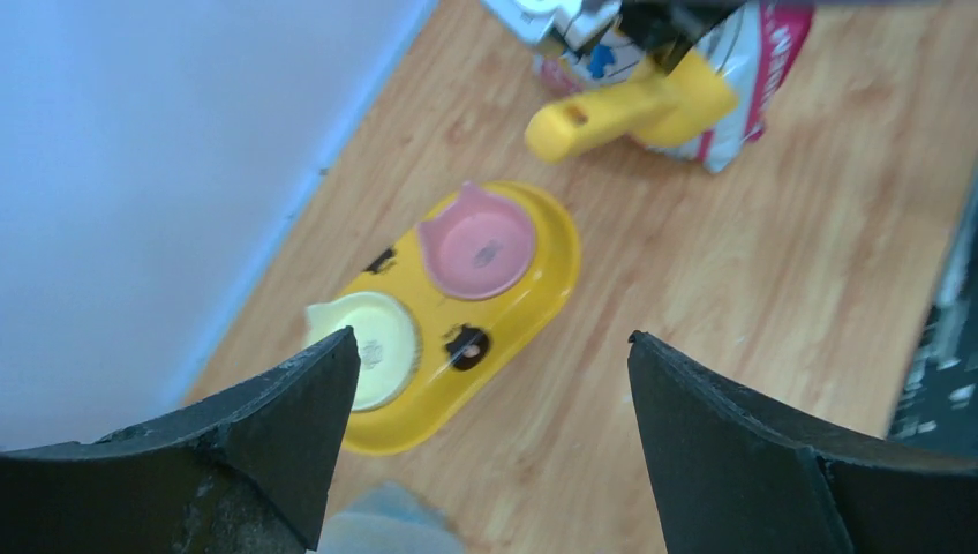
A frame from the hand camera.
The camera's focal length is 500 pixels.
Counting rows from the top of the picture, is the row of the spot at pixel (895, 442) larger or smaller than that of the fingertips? The row number is larger for the spot at pixel (895, 442).
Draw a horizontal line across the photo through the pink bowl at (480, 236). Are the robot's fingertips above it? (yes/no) No.
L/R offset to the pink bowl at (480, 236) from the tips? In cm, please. For the pink bowl at (480, 236): 2.0 centimetres left.
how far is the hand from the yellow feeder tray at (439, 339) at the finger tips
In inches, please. Roughly 15.3 inches.
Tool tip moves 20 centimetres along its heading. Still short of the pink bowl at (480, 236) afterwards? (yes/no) Yes
